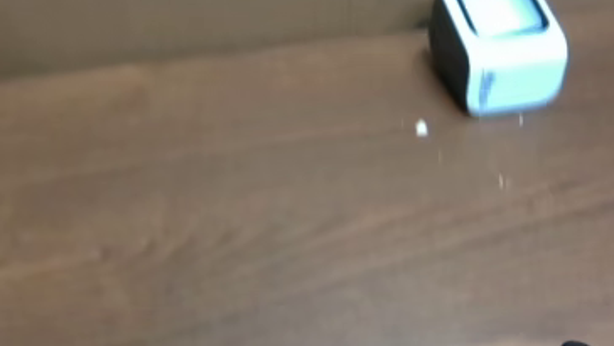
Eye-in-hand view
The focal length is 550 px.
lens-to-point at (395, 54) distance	59 cm
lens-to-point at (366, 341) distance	35 cm
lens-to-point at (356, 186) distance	45 cm
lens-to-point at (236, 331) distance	35 cm
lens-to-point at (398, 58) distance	58 cm
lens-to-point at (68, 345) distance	34 cm
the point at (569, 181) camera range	45 cm
